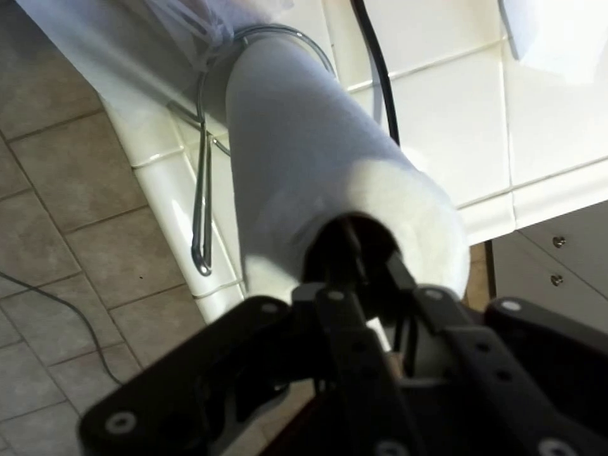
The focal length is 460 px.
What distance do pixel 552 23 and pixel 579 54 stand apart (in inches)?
1.90

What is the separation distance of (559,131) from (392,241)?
406 mm

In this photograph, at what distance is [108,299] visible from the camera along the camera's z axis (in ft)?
4.881

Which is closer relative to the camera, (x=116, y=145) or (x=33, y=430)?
(x=116, y=145)

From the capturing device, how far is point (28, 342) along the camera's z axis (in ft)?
4.923

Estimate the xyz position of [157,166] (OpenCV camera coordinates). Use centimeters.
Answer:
(-13.4, -5.6, 41.6)

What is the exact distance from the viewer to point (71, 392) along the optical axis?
1.621m

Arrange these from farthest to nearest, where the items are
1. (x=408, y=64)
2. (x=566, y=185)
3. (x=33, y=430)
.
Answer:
(x=33, y=430) → (x=566, y=185) → (x=408, y=64)

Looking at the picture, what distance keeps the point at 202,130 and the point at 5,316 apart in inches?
55.54

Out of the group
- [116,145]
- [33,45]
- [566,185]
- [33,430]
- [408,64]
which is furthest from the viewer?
[33,430]

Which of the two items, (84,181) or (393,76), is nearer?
(393,76)

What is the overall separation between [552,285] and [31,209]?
1507 millimetres

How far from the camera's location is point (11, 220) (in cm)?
131.4

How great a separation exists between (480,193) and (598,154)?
130 mm

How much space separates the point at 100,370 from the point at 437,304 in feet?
5.688

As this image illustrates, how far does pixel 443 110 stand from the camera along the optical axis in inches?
17.84

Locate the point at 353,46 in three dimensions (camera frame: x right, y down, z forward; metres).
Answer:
(0.042, -0.159, 0.411)

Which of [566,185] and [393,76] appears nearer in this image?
[393,76]

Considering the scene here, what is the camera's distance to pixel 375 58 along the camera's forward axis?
0.413 m

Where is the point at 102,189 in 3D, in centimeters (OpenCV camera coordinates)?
(-59.0, -11.5, 132.7)

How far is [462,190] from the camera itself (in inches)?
19.49

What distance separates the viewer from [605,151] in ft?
1.665

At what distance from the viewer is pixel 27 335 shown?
4.881ft
